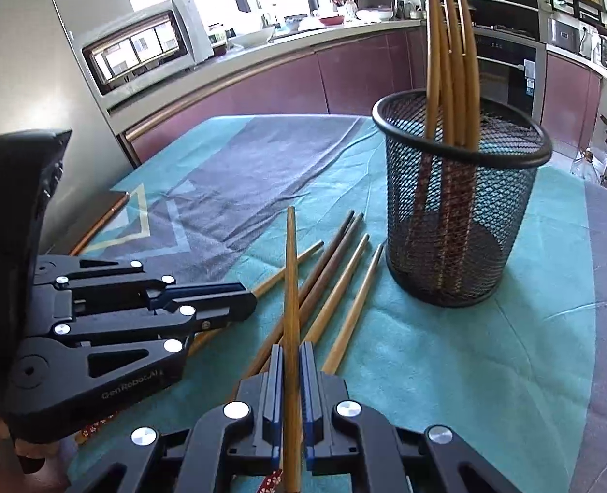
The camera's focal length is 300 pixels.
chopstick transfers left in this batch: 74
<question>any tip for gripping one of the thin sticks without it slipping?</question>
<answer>Grip gently near the middle, jaws square to it.</answer>
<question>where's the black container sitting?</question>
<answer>It's on the table, next to the loose chopsticks.</answer>
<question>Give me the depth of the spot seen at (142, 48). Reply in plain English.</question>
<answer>23.4 inches from the camera.</answer>
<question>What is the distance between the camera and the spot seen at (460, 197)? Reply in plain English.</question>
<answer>4.3 inches or so.</answer>
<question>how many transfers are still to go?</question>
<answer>74 transfers</answer>
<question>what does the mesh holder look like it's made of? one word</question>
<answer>Metal</answer>
